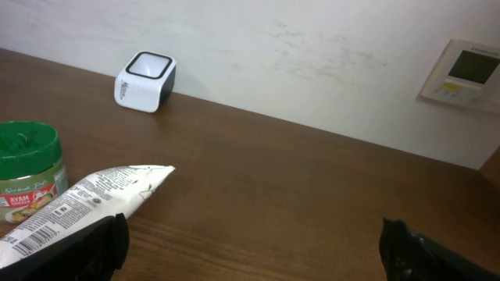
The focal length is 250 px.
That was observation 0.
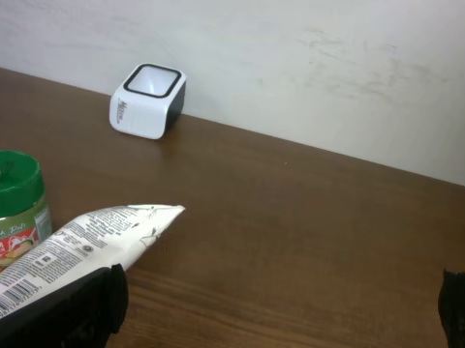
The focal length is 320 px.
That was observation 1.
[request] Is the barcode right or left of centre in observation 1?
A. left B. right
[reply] A
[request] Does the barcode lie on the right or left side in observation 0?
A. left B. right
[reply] A
